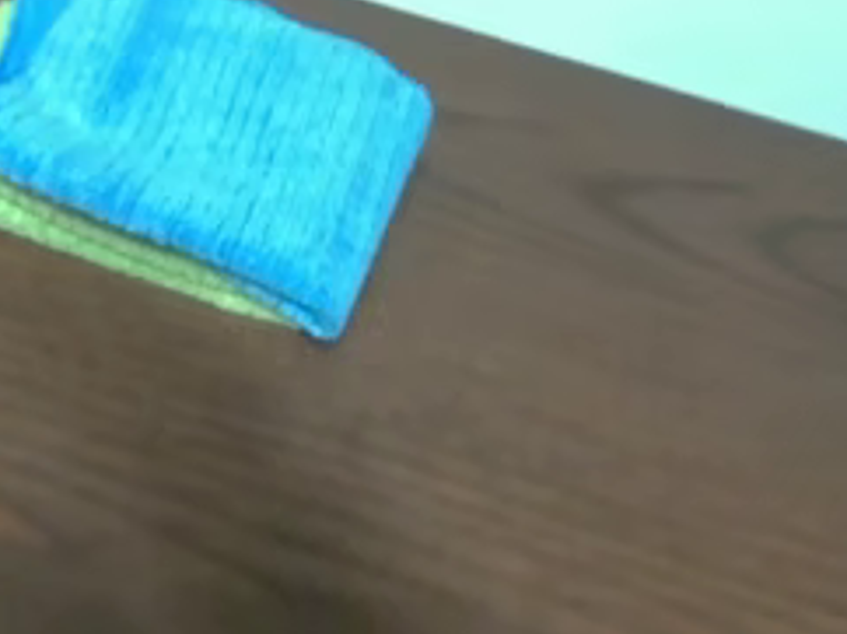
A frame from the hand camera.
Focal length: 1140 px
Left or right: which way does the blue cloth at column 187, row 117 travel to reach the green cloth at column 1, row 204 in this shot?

Left.

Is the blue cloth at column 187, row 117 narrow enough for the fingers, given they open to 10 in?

Yes.

